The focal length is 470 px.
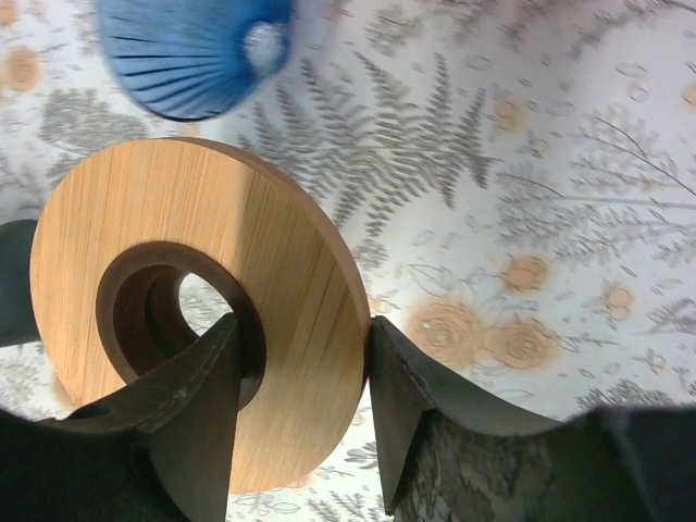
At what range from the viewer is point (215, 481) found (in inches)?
3.99

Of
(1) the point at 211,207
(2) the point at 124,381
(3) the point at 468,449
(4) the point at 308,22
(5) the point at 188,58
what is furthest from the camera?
(4) the point at 308,22

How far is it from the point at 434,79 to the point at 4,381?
0.407 meters

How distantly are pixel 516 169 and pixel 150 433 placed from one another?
8.92 inches

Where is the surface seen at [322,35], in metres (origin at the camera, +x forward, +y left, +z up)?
(0.256, 0.014, 0.123)

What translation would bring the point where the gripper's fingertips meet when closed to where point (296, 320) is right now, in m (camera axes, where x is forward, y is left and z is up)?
(-0.019, 0.001, 0.004)

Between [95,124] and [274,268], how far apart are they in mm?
249

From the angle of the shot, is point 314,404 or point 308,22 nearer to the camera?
point 314,404

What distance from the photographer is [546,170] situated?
24.2cm

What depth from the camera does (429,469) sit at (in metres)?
0.075

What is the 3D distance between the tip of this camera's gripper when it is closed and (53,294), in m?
0.087

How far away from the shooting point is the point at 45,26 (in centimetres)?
29.8

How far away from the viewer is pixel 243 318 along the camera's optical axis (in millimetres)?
133

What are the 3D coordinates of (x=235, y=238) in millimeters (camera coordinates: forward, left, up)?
(127, 31, 6)

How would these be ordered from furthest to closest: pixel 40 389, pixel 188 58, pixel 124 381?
pixel 40 389 → pixel 188 58 → pixel 124 381

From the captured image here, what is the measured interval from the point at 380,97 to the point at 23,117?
25.6 cm

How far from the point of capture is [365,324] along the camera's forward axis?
5.18 inches

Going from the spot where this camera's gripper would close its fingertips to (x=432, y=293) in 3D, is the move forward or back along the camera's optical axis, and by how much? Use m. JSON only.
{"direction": "forward", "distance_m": 0.119}

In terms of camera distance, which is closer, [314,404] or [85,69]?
[314,404]

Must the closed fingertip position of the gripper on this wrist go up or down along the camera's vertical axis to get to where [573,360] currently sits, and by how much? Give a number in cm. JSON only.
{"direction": "down", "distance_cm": 3.2}

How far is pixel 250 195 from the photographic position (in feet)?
0.403

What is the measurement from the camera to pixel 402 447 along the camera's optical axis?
0.309ft

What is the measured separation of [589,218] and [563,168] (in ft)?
0.091

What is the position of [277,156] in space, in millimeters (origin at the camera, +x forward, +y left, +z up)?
(275, 42, 62)

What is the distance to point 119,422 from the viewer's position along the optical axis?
0.206 feet

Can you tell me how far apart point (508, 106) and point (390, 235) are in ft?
0.288

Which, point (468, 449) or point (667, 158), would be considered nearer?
point (468, 449)
